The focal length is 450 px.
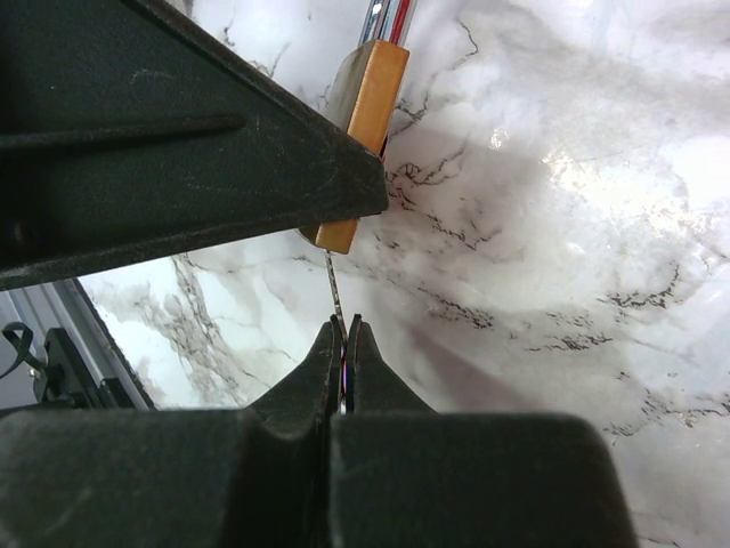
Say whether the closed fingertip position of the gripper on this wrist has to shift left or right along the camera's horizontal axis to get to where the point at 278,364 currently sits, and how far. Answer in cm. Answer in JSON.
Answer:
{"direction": "left", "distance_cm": 3.6}

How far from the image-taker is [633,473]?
124 millimetres

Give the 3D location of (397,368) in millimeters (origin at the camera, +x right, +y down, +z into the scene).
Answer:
(11, 35, 173)

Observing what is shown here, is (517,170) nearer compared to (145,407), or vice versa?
(517,170)

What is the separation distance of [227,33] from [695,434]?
27.3 centimetres

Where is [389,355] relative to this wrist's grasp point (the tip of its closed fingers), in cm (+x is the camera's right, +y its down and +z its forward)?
(1.4, 1.1, 2.6)

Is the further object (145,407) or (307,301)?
(145,407)

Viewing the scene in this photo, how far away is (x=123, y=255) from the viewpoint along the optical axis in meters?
0.087

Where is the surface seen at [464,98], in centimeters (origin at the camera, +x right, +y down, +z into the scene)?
(3.5, -6.3, 15.9)

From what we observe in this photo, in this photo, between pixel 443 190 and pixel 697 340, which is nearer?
pixel 697 340

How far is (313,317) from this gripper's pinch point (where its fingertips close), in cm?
5.5

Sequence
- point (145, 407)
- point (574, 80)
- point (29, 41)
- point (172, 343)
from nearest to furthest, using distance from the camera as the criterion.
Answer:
point (29, 41)
point (574, 80)
point (172, 343)
point (145, 407)

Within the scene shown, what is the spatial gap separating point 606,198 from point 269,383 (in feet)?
0.536

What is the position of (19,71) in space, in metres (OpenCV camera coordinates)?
(-0.063, -0.037, 0.080)

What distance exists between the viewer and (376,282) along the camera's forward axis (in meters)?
0.180

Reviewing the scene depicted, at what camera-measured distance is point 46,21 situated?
0.263 feet

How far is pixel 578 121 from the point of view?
5.36 inches

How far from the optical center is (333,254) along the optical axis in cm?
19.4

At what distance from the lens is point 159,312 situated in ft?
0.920

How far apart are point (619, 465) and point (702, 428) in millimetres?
24

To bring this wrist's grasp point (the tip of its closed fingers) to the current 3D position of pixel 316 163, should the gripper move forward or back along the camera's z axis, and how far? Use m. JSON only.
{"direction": "back", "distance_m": 0.051}

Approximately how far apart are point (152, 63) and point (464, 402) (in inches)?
5.26

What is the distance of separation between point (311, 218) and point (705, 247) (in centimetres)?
10.3

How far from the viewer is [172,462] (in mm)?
32

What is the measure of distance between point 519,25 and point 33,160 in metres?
0.144

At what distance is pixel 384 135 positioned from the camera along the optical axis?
0.348 feet

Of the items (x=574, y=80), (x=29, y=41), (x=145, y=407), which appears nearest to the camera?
(x=29, y=41)
